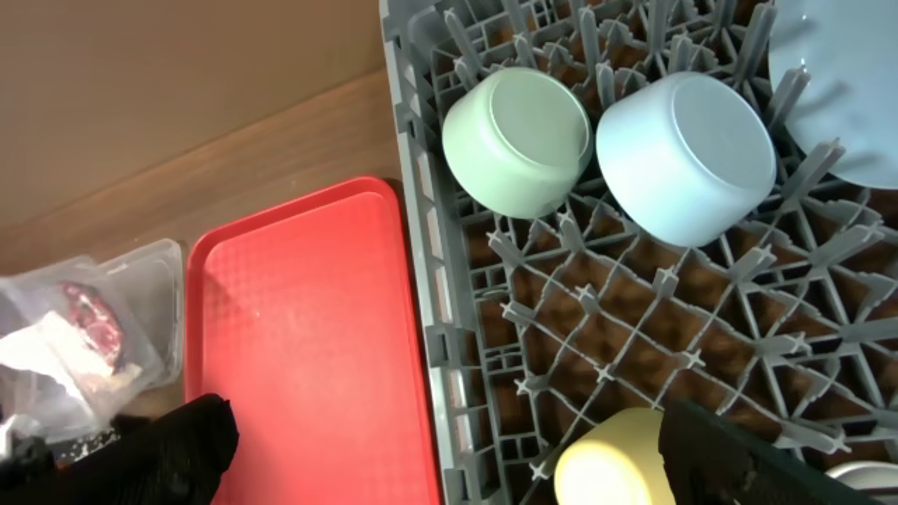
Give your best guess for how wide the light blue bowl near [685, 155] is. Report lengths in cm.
11.1 centimeters.
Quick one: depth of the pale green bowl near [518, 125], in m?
0.322 meters.
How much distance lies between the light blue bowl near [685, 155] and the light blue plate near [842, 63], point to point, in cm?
14.1 centimeters.
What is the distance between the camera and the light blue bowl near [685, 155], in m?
0.264 meters.
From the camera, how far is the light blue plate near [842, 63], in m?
0.295 meters.
